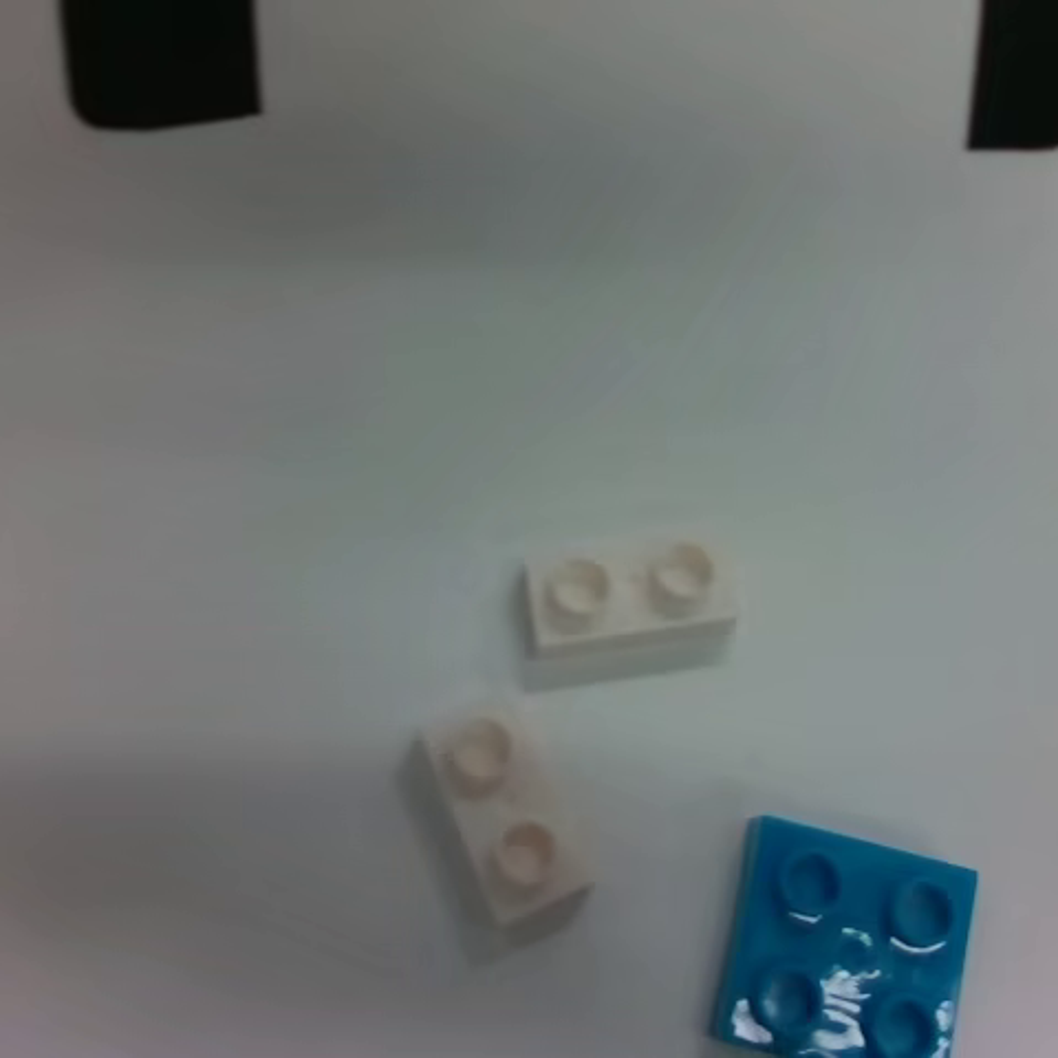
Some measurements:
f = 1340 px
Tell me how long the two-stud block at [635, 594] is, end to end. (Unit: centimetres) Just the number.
3.1
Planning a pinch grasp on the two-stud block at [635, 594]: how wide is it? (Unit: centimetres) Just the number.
1.6
